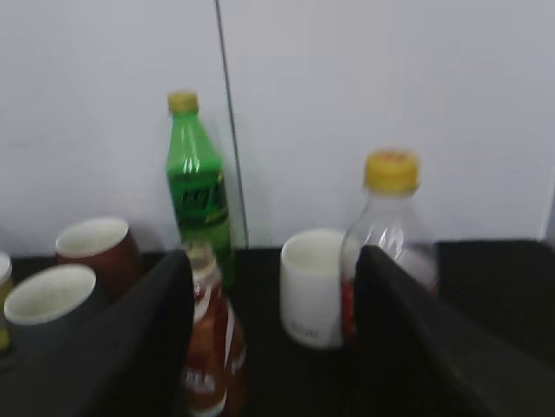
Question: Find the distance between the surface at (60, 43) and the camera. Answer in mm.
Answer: 456 mm

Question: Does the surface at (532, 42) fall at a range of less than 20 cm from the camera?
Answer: no

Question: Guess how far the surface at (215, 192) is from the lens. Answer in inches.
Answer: 17.2 in

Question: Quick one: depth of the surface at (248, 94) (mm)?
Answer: 477 mm

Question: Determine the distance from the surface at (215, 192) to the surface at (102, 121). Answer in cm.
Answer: 17.3 cm

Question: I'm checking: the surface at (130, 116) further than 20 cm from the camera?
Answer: yes

